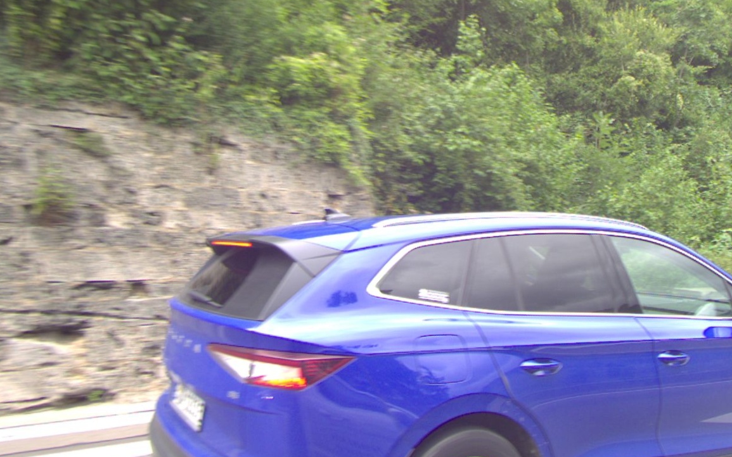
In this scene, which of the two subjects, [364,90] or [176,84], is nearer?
[176,84]

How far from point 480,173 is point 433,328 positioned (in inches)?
331

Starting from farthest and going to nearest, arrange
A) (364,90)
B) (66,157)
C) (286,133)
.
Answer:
(364,90), (286,133), (66,157)

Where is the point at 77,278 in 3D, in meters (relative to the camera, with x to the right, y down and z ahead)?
(-0.93, 0.16, 2.00)

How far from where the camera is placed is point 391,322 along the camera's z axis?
2482mm

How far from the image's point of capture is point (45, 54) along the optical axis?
21.3 ft

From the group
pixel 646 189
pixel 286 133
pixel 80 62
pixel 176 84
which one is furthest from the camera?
pixel 646 189

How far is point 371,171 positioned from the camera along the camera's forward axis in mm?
9079

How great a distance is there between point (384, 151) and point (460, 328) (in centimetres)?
788

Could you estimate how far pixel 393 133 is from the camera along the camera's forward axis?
9.16 metres

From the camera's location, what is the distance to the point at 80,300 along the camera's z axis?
1925mm

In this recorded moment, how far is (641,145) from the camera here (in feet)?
75.9

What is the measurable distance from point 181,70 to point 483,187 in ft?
16.9

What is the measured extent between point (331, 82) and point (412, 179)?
8.47 ft

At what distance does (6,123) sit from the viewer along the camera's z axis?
234 inches

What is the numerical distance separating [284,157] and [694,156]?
54.4ft

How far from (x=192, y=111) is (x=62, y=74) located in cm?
133

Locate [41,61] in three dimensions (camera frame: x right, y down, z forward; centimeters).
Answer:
(-338, -167, 650)

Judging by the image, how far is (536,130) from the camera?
1267cm

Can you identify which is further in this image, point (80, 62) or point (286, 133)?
point (286, 133)

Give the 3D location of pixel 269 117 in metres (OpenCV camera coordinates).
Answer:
(-1.14, -1.26, 7.40)

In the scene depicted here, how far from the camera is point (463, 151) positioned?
34.1 feet

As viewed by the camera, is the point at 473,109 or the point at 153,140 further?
the point at 473,109
